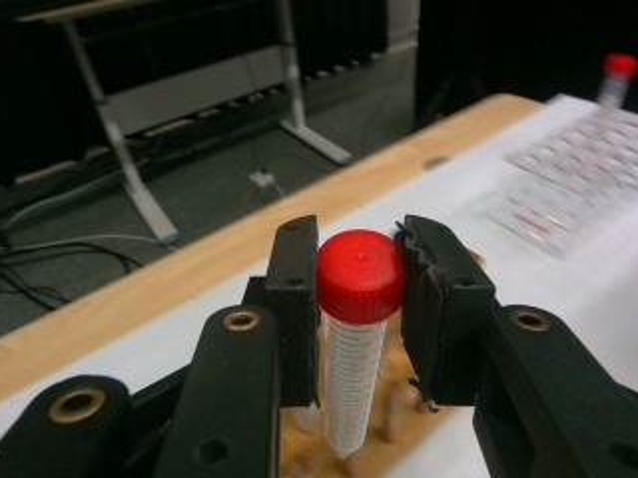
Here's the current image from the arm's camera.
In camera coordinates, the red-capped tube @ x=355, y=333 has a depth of 94 mm.
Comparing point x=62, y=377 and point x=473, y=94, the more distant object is point x=473, y=94.
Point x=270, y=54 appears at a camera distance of 1748 mm.
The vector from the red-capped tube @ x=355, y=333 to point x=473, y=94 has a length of 1677 mm.
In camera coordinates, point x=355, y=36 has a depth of 2452 mm.
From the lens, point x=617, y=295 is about 350 mm away.
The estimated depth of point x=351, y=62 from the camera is 2520 mm.
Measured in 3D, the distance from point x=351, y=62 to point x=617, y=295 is 2421 mm.
